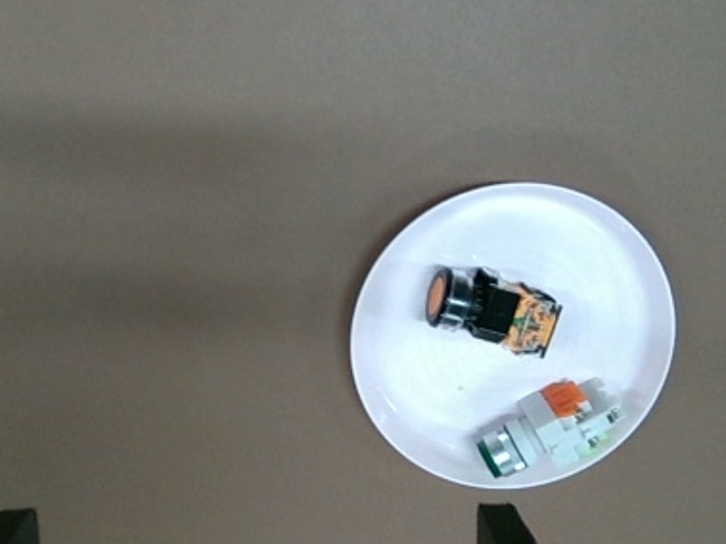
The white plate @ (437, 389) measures 186mm across.
